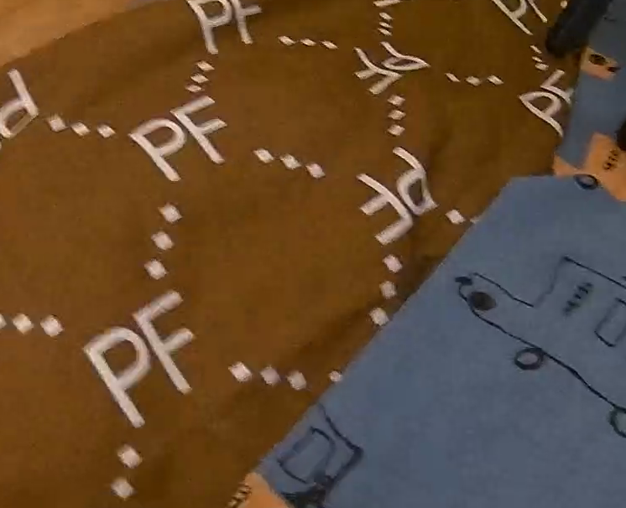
brown bedcover (x, y) - 37,235
the spot at pixel 357,308 range from camera - 22 cm
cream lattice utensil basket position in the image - no cream lattice utensil basket in this image
